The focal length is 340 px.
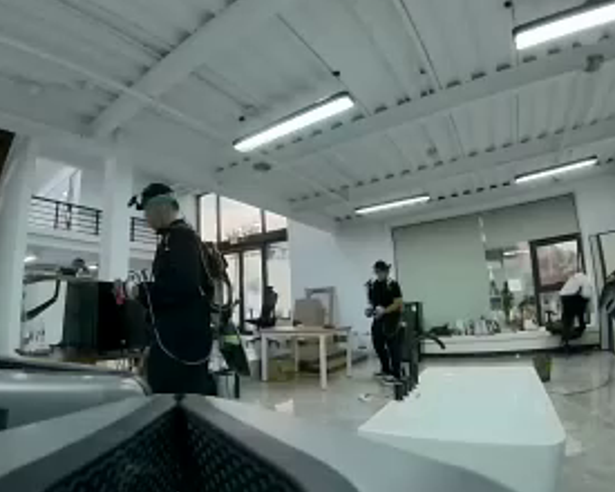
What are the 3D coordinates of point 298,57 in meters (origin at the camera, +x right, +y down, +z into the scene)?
(-0.001, -1.425, 2.421)

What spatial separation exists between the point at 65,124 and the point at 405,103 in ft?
10.468

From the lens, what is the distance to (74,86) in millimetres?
2122

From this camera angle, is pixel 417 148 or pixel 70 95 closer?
pixel 70 95

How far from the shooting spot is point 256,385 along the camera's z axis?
4.251m

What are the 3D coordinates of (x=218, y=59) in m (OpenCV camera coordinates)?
(-0.597, -1.417, 2.289)

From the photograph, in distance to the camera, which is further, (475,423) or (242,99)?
(242,99)

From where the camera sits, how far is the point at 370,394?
387.0 centimetres

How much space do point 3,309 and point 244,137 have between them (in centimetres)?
271.9

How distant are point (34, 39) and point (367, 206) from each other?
4.816 m

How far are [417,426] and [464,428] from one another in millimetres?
176

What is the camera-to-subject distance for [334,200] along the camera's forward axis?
17.699ft

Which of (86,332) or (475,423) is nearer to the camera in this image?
(475,423)

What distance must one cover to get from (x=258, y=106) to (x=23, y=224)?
243.5 cm

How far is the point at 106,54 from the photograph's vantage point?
1.935 metres

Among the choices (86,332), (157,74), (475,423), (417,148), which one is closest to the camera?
(475,423)

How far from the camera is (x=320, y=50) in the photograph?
239.3 centimetres

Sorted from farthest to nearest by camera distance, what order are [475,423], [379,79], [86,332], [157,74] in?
1. [379,79]
2. [157,74]
3. [86,332]
4. [475,423]

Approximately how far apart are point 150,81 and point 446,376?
9.502 ft

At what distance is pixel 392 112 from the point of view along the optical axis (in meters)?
3.234

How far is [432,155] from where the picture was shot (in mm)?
4497

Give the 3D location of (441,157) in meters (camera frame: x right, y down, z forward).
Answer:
(1.817, -1.142, 4.584)

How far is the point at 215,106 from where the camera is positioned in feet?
9.375
